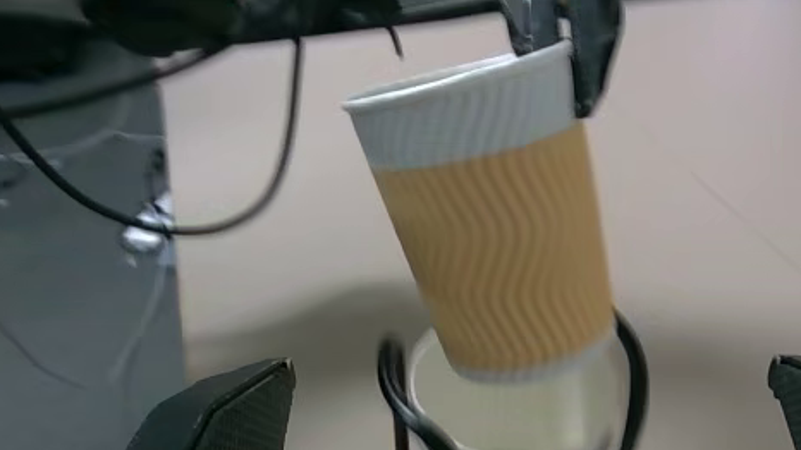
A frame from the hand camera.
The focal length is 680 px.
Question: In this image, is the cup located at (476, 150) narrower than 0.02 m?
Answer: No.

